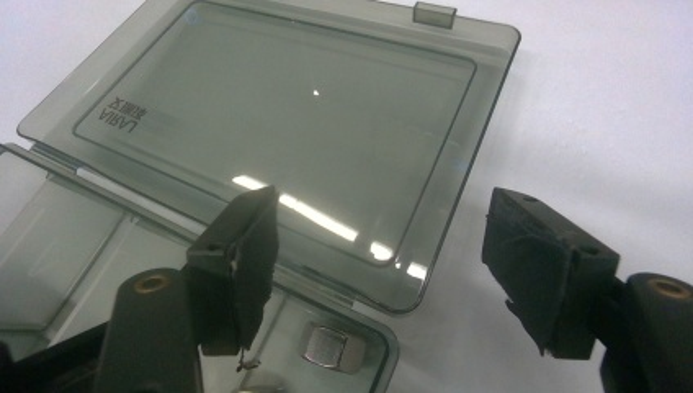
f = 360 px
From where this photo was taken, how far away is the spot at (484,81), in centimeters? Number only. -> 17
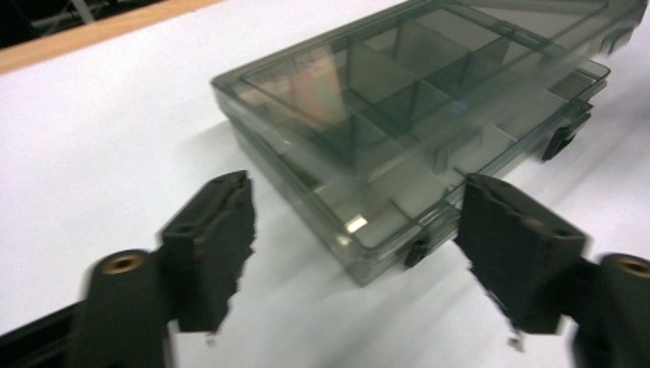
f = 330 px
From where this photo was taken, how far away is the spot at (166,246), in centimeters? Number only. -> 7
